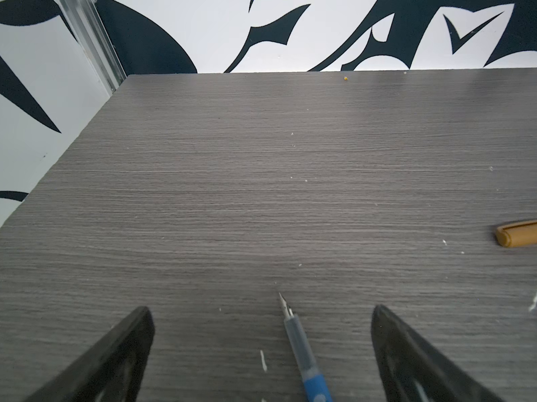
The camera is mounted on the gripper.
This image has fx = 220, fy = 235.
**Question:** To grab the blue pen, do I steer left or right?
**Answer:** right

